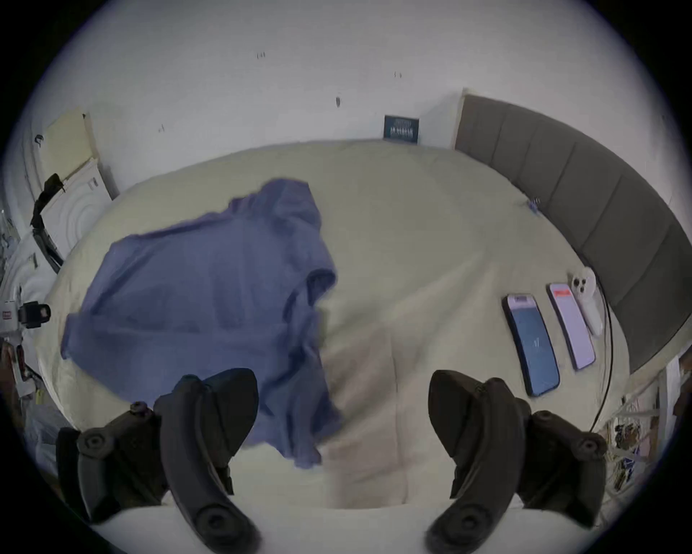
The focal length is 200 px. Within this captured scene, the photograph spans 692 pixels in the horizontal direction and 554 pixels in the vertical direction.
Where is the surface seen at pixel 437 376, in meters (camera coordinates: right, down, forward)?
(0.048, 0.052, 0.094)

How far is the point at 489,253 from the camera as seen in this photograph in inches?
11.69

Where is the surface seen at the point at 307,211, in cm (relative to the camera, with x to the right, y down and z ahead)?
(-6.2, -10.7, 32.0)

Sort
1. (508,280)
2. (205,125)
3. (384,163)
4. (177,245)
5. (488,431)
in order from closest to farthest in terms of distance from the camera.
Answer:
(488,431) < (508,280) < (177,245) < (384,163) < (205,125)

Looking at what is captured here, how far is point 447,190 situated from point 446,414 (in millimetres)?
498

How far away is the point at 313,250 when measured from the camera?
10.49 inches

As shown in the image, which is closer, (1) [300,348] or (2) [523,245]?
(1) [300,348]

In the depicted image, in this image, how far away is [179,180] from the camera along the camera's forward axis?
61.3 cm

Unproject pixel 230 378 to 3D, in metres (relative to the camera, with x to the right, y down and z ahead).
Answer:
(-0.051, 0.044, 0.074)

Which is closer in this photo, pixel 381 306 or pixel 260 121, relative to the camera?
pixel 381 306

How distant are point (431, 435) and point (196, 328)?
28.9cm

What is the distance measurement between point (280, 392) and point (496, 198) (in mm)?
595

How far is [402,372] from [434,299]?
10.4cm

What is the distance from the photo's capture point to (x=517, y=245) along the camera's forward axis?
30.7cm

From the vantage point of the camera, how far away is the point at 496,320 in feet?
0.74

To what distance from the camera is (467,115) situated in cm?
61.9

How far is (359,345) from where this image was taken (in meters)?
0.21

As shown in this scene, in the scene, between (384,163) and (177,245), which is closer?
(177,245)

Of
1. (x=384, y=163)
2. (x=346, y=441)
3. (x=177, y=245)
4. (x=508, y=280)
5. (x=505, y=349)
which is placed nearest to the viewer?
(x=346, y=441)

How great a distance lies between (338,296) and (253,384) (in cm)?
17.1

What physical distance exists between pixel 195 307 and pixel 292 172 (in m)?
0.44

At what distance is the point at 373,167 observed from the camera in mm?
519

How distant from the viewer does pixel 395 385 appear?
18.4 centimetres
